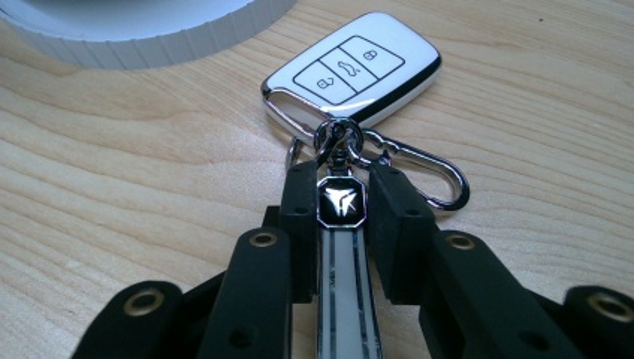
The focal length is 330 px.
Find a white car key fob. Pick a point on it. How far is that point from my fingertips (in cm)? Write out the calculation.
Where the fingertips would meet: at (342, 198), depth ≈ 11.2 cm
White car key fob: at (364, 71), depth ≈ 11.9 cm
Forward = object depth - fingertip depth = 11.9 - 11.2 = 0.7 cm
Right of the fingertips ≈ 0.9 cm
Down from the fingertips ≈ -4.6 cm
Total distance = √(forward² + right² + down²) = √(0.7² + 0.9² + (-4.6)²) = 4.7 cm
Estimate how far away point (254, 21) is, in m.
0.145
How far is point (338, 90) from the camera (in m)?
0.115
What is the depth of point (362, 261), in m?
0.080
